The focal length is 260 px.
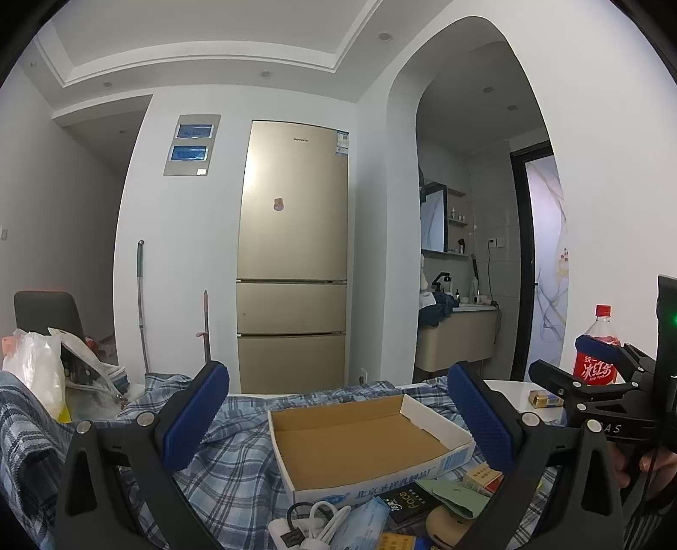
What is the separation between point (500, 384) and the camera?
0.526 metres

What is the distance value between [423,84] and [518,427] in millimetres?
1931

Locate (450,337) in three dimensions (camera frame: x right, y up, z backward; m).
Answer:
(0.733, -0.401, -1.581)

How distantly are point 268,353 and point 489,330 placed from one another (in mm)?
1580

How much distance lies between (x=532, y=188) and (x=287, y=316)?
6.876 ft

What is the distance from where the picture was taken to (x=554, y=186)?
143.3 cm

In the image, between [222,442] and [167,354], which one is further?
[167,354]

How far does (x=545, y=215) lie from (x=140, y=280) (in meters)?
2.944

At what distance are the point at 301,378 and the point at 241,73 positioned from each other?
210.3 centimetres

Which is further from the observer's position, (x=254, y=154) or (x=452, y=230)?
(x=452, y=230)

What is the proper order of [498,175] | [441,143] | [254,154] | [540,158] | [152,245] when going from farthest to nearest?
1. [441,143]
2. [498,175]
3. [540,158]
4. [152,245]
5. [254,154]

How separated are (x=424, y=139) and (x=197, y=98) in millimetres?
1994

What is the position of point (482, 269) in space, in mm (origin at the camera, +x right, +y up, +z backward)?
(1323, 66, -2159)

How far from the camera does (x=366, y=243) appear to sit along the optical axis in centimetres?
170.7

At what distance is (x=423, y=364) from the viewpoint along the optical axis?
1.607 metres

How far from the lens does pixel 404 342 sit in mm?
1491

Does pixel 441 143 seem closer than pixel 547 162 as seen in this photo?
No

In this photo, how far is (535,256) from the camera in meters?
1.653

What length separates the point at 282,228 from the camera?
1.188 meters

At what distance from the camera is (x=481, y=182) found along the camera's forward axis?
217.2 centimetres

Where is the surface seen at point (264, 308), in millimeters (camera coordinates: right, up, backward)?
(-337, -150, -1158)

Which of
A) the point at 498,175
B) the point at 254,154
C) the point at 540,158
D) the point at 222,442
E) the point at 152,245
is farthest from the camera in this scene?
the point at 498,175

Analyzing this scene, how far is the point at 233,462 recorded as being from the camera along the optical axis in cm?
25.6
